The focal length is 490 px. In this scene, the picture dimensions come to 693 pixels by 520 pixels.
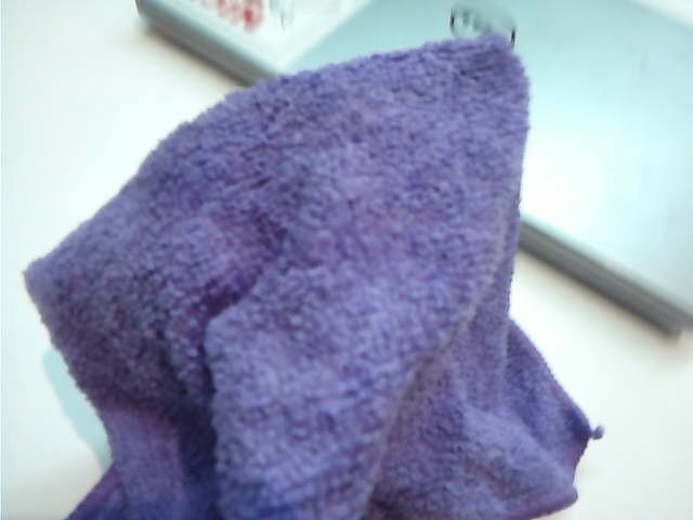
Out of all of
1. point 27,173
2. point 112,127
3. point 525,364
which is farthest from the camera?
point 112,127

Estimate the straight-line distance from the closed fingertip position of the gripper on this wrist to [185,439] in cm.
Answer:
3.2

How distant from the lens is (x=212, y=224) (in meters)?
0.101

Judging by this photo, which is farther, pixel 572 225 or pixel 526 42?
pixel 526 42

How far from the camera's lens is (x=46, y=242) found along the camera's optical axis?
0.668 feet

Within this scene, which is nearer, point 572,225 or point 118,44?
point 572,225

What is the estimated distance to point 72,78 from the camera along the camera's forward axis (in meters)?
0.254

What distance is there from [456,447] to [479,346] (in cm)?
3.0

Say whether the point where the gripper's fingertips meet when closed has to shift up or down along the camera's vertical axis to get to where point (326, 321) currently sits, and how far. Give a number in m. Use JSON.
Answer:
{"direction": "up", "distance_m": 0.027}

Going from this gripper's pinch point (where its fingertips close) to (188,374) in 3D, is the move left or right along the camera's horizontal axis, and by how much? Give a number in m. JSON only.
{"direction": "left", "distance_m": 0.026}

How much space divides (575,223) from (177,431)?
0.191 m

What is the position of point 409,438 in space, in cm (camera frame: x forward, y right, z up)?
(12.0, 1.3, -4.3)

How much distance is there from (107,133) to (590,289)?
0.792 feet

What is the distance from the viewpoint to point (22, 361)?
7.00 inches

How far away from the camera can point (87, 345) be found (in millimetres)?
113

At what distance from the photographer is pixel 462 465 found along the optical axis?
130 millimetres

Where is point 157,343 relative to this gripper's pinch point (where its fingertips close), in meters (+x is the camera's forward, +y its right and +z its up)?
(0.011, -0.033, 0.020)

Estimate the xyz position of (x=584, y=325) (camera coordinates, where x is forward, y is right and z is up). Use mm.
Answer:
(220, 102, -29)

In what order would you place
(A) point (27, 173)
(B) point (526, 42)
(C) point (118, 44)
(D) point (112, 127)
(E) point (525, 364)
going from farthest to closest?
(B) point (526, 42) → (C) point (118, 44) → (D) point (112, 127) → (A) point (27, 173) → (E) point (525, 364)

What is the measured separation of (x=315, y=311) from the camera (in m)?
0.093

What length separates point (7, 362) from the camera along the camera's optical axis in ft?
0.580

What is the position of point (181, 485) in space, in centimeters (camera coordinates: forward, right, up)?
(11.0, -3.9, -5.0)

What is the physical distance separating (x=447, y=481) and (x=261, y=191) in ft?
0.288

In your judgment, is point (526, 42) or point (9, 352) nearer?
point (9, 352)

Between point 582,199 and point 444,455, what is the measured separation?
0.158m

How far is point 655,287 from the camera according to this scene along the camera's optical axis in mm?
215

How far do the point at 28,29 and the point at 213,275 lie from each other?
10.33 inches
